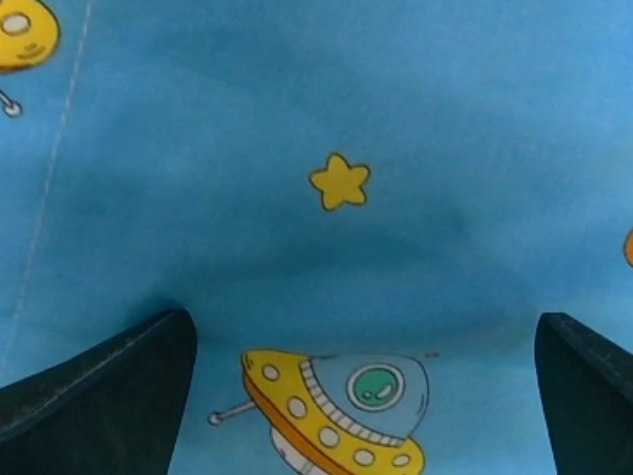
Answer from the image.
Determine whether the cloth seen at column 362, row 82 is located at a distance greater than 20 cm from the camera. -> No.
From where this photo was taken, how far away is the point at column 545, row 12? Roughly is fine. -> It's 14 cm away.
distance from camera to the point at column 561, row 349? Roughly is fine. -> About 12 cm.
Determine whether the point at column 388, row 265 is located at a distance greater than 9 cm from the camera. -> Yes.
Quick one: depth of the point at column 486, row 424? Roughly is fine. -> I'd estimate 17 cm.
Give me the depth of the point at column 132, row 334. Roughly is fine. -> 13 cm.
Find the depth of the point at column 495, row 330. Roughly is fine. -> About 16 cm from the camera.
What's the depth of the point at column 137, row 330 in this frame? Roughly is fine. -> Close to 13 cm.
